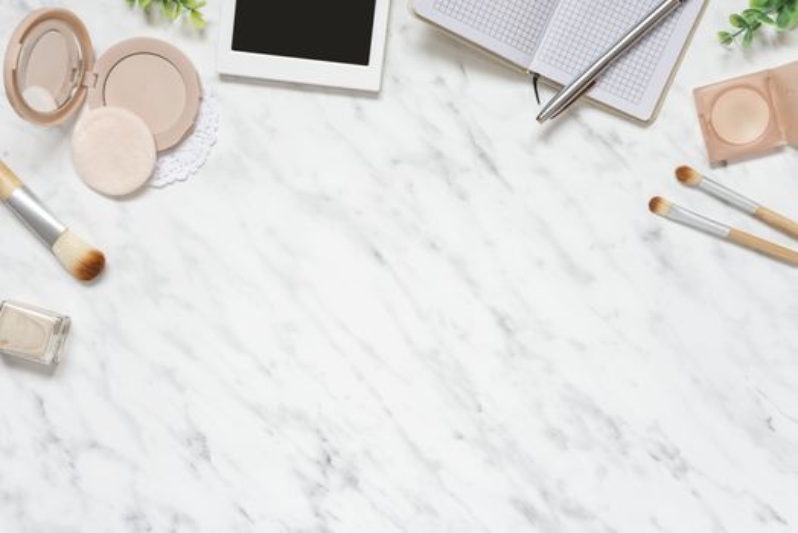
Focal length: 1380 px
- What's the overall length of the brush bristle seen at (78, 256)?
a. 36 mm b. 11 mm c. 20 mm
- a.
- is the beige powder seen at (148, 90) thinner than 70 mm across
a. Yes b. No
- a.
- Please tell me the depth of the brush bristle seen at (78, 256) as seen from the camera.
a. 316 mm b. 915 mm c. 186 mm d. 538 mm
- b.
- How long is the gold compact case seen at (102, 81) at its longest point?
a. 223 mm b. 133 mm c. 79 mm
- b.
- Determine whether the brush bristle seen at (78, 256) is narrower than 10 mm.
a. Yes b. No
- b.
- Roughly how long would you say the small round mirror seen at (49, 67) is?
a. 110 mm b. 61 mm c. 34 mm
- b.
